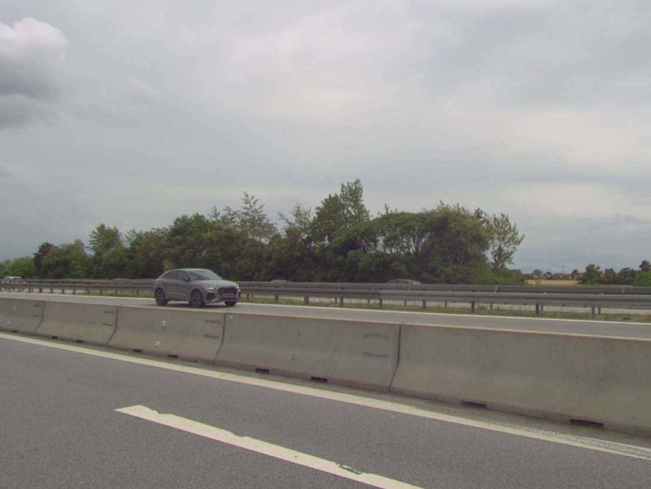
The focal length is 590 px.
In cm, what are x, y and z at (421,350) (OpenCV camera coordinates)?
(114, 121, 687)

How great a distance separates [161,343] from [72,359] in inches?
58.2

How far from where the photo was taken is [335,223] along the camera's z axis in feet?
206

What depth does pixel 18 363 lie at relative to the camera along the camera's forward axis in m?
10.1

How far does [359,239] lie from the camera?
58395mm

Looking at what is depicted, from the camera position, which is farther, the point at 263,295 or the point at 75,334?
the point at 263,295

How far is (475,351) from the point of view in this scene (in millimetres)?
6377

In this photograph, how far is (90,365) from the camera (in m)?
9.61

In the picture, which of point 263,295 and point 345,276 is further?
point 345,276

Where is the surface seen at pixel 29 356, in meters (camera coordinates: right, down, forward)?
(-5.40, 1.98, 10.97)

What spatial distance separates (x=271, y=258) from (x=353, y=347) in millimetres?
63580

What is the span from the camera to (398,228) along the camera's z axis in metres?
55.5

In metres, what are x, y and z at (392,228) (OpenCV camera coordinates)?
(6.45, -1.52, 56.58)

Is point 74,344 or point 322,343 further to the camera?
point 74,344

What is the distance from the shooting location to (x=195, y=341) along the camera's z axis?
997cm

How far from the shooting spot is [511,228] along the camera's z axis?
57.7 metres

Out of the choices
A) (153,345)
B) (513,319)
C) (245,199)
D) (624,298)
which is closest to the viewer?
(153,345)

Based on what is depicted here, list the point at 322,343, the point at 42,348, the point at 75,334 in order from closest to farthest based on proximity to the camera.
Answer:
the point at 322,343 < the point at 42,348 < the point at 75,334

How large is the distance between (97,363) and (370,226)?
1934 inches

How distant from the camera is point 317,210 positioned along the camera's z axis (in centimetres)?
6684

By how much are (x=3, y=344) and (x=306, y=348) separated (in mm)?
8078

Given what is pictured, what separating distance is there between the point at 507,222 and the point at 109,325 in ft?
165

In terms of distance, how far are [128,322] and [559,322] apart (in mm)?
11373
